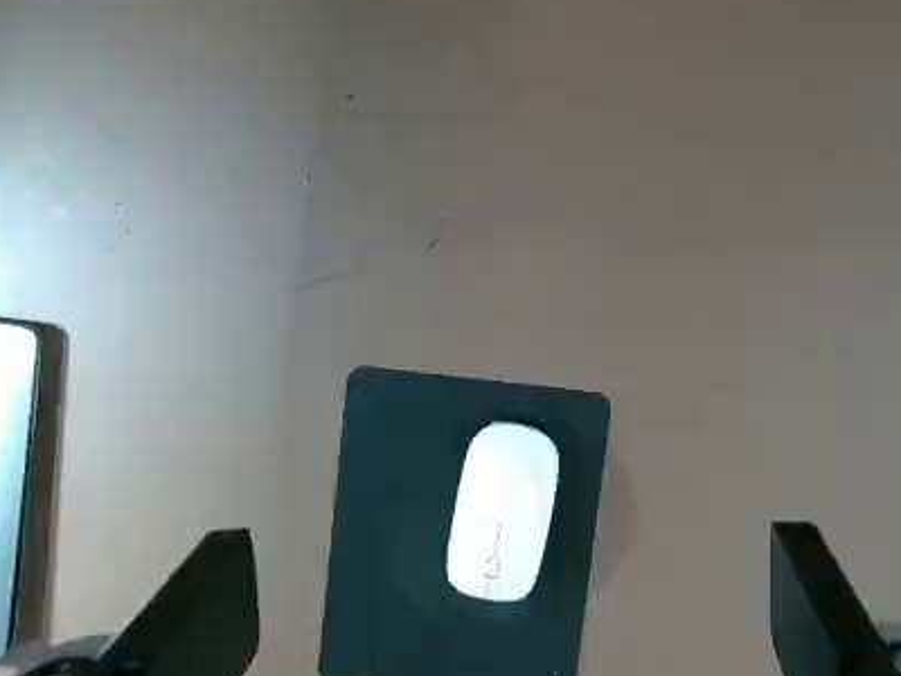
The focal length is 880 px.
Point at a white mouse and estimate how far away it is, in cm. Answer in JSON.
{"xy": [512, 458], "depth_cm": 51.7}
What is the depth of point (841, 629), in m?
0.107
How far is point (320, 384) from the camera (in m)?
0.539
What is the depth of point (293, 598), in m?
0.549
